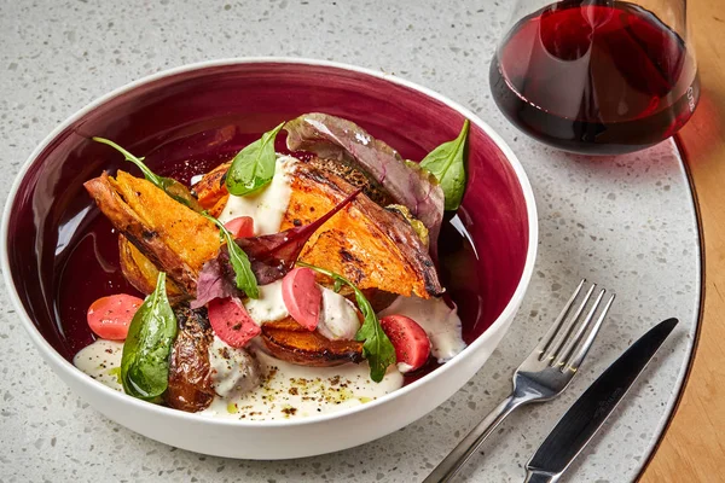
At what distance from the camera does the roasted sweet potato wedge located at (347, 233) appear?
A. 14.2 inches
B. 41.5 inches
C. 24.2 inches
C. 24.2 inches
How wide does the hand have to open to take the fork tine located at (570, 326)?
0.1 inches
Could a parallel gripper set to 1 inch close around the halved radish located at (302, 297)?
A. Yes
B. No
A. Yes
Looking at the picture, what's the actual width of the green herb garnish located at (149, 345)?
0.7 inches
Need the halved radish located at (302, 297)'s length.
1.0 inches
